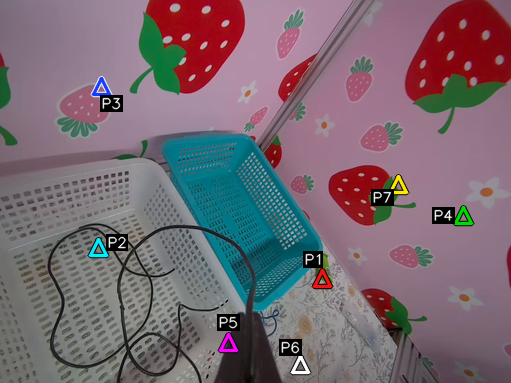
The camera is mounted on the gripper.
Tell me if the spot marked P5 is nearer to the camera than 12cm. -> Yes
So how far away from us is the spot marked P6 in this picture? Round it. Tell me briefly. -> Approximately 43cm.
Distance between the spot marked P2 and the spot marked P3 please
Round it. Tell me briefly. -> About 24cm, straight-line.
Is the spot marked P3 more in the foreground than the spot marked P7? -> Yes
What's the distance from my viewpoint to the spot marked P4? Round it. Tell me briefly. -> The spot marked P4 sits about 49cm away.
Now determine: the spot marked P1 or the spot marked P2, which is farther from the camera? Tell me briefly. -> That's the spot marked P1.
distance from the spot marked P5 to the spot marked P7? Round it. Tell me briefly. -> It comes to 61cm.
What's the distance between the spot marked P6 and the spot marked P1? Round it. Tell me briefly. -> About 21cm apart.
